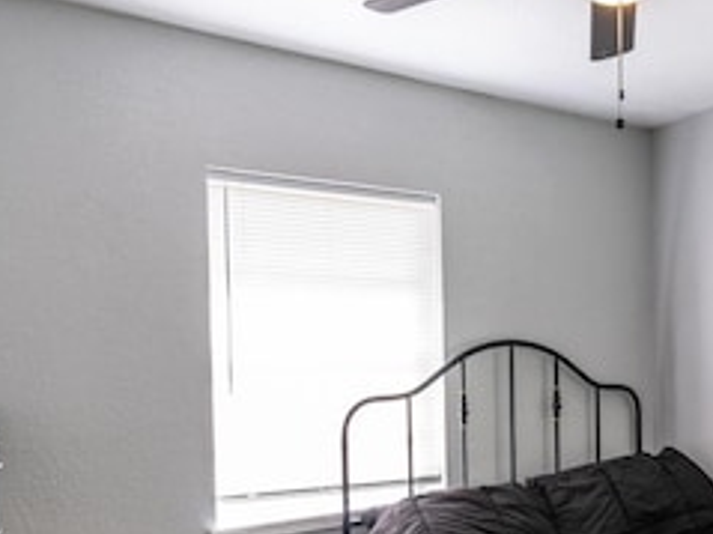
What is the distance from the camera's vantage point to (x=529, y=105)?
353 centimetres

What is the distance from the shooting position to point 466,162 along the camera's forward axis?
3365 mm

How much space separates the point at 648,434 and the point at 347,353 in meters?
1.60

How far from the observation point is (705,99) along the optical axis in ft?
11.0

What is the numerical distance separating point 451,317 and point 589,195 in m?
0.95

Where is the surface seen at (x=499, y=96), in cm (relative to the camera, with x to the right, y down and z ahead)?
(64, -71, 345)

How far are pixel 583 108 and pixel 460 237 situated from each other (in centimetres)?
87

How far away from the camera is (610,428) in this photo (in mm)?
3544

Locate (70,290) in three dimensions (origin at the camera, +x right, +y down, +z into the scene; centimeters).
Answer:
(-83, 10, 272)

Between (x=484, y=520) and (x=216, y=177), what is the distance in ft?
4.98

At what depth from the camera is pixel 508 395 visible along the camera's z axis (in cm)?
333

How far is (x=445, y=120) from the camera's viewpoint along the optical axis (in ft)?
11.0

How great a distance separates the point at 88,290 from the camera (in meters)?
2.74

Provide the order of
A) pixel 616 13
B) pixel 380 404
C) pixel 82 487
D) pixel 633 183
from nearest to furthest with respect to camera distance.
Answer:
pixel 616 13 < pixel 82 487 < pixel 380 404 < pixel 633 183

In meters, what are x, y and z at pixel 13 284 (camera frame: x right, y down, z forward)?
(-0.96, 0.08, 2.66)

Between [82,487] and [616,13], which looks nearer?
[616,13]

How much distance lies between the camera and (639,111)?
11.8 ft

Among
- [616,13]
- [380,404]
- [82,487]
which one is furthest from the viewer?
[380,404]

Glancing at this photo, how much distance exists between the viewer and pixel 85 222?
2758mm

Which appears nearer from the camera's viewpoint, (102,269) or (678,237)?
(102,269)

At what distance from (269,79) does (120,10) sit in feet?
1.60

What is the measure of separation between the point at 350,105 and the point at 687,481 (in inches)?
80.9

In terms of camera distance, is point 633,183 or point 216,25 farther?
point 633,183
